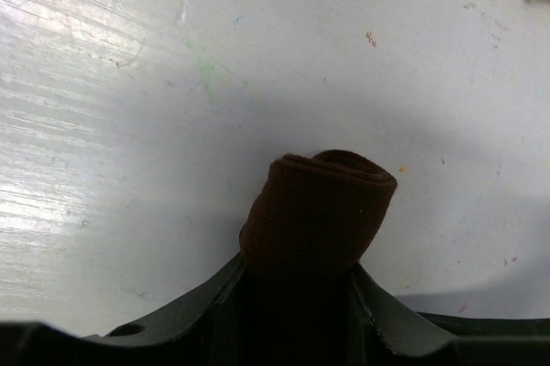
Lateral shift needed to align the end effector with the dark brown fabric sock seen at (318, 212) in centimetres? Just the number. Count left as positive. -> -0.7
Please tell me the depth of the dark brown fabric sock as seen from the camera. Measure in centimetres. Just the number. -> 11.5
